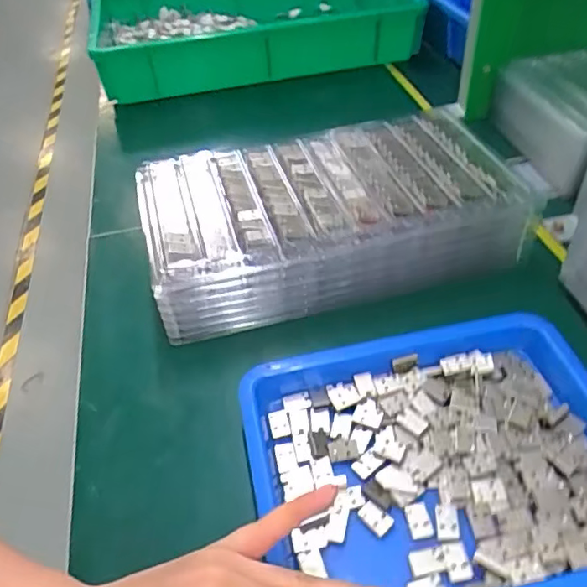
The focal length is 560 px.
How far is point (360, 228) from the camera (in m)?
0.437
